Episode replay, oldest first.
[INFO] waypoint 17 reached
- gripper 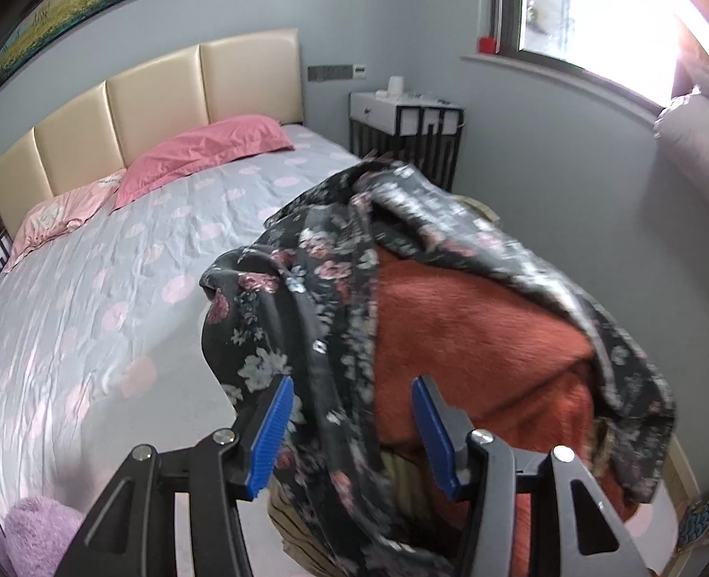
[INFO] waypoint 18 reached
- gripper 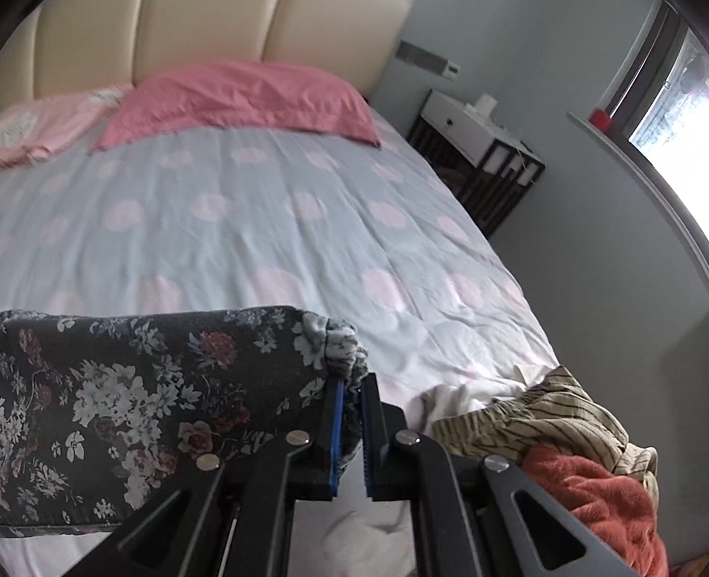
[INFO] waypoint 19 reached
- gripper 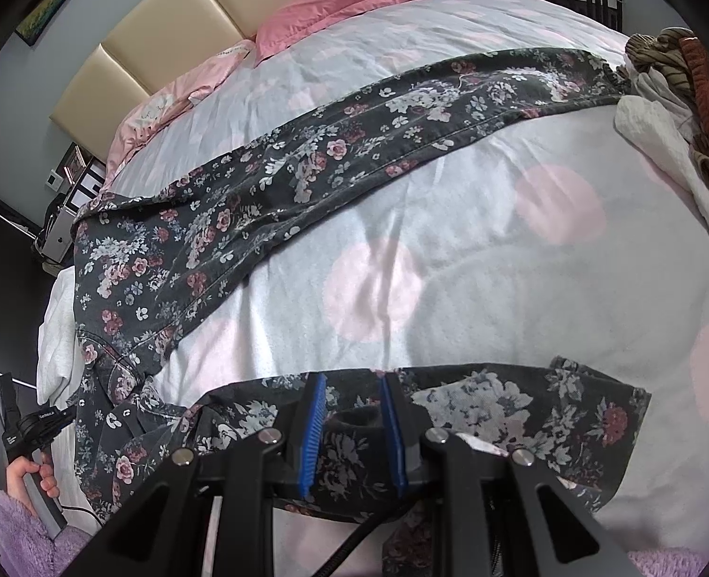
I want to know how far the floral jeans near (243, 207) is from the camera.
27.4 centimeters
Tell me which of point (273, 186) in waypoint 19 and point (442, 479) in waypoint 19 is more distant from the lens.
point (273, 186) in waypoint 19
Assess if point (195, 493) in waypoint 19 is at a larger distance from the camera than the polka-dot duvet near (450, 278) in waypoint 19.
no
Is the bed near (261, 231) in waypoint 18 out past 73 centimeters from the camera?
no
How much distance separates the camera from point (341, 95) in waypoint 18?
61.4 centimeters
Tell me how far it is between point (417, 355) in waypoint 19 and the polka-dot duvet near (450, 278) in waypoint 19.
5.6 centimeters
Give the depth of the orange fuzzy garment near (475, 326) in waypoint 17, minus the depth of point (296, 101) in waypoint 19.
-19.8 centimeters
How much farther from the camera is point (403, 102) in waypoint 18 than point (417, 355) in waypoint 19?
89.5 centimeters
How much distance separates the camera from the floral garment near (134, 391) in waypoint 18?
10.7 centimeters
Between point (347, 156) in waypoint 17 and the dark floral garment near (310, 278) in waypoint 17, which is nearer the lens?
the dark floral garment near (310, 278) in waypoint 17
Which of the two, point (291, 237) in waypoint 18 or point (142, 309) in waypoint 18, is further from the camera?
point (291, 237) in waypoint 18
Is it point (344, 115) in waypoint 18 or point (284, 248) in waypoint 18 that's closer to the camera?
point (284, 248) in waypoint 18
